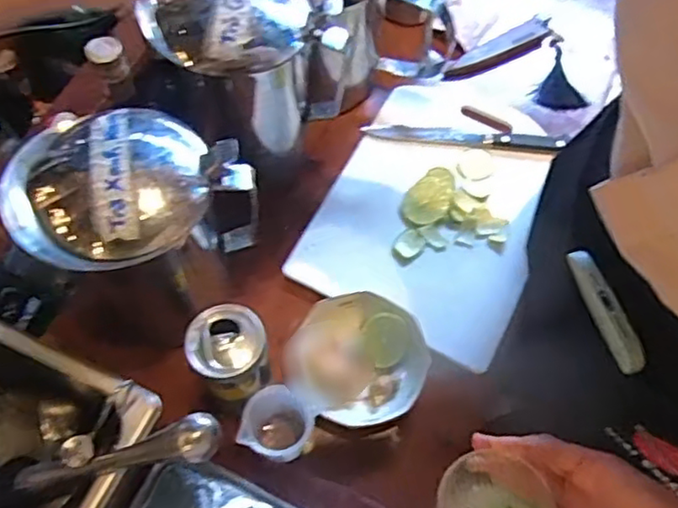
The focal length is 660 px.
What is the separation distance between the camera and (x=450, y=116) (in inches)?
29.02

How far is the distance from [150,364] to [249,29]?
0.312 metres

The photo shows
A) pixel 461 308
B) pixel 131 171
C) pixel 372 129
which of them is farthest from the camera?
pixel 372 129

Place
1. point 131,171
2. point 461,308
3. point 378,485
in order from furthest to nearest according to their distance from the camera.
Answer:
point 461,308, point 378,485, point 131,171

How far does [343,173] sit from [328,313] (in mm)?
165

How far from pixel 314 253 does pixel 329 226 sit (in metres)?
0.034

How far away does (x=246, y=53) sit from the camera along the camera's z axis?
1.637 feet

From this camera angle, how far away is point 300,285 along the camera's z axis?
63.7 centimetres

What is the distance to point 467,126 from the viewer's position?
724 millimetres

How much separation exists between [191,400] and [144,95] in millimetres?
363

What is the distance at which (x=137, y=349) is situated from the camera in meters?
0.612

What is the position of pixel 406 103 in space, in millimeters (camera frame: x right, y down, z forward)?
(76, -169, 742)

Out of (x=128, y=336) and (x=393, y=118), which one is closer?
(x=128, y=336)

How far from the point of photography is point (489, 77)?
2.523ft

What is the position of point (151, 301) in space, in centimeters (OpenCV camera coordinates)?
(-17.9, 4.5, 62.9)

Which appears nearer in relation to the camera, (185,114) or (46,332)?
(46,332)

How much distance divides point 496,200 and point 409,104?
0.502ft

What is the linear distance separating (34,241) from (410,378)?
1.075ft

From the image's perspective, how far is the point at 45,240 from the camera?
0.428 meters

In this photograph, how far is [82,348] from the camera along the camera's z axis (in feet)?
1.978

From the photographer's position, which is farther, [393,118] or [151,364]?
[393,118]

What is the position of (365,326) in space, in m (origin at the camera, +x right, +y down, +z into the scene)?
(0.024, 0.066, 0.598)

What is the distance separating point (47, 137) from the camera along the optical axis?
45.8 centimetres
